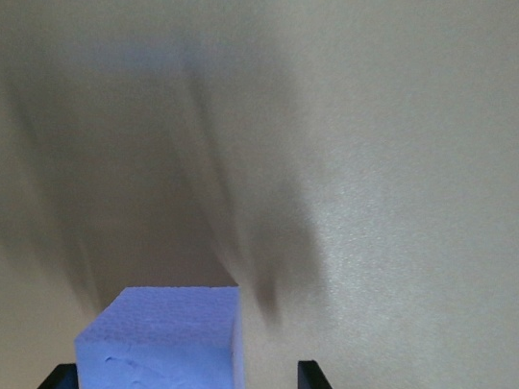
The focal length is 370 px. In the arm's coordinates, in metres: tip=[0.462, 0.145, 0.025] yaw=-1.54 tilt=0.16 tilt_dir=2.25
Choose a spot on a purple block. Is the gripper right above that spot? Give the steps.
Purple block: at (163, 374)
Going straight down, the gripper lands at: (189, 366)
Offset right in the image ≈ -0.004 m
Offset up in the image ≈ 0.015 m (as if seen from straight overhead; perspective puts the point's pixel below the landing spot)
Image right, in the arm's axes = (cos(yaw), sin(yaw)) = (cos(-1.54), sin(-1.54)) = (0.031, -1.000)
Image up, in the arm's axes = (-sin(yaw), cos(yaw)) = (1.000, 0.031)
Move = offset right · image right + offset up · image up = -0.004 · (0.031, -1.000) + 0.015 · (1.000, 0.031) = (0.015, 0.004) m
New position = tip + move = (0.462, 0.145) + (0.015, 0.004) = (0.477, 0.149) m
Distance to move = √(0.015² + 0.004²) = 0.016 m
Lined up (within 0.02 m)? 0.016 < 0.02, so yes
